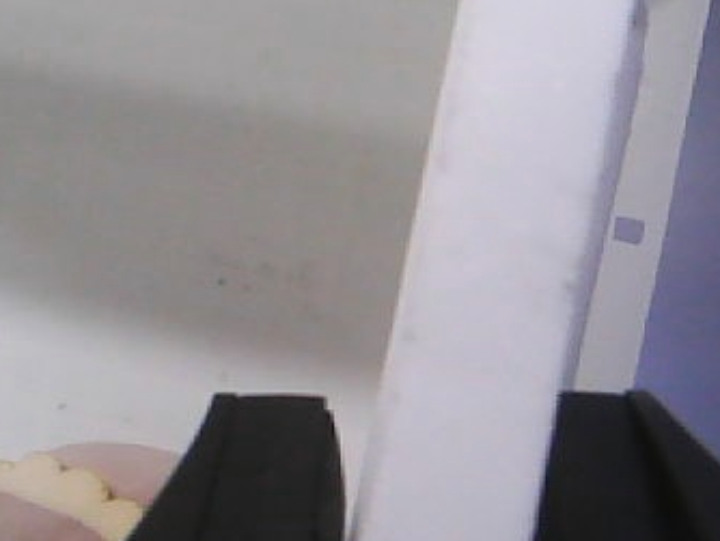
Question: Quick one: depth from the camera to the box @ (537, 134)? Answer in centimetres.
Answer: 8.8 centimetres.

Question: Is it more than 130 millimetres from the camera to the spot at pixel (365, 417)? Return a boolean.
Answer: True

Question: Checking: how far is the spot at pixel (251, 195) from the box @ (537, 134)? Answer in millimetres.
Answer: 250 millimetres.

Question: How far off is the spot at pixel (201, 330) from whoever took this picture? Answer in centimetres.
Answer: 33.3 centimetres.

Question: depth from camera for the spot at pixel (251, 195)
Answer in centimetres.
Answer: 33.3 centimetres.

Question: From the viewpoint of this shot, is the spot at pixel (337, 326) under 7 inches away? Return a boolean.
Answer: False

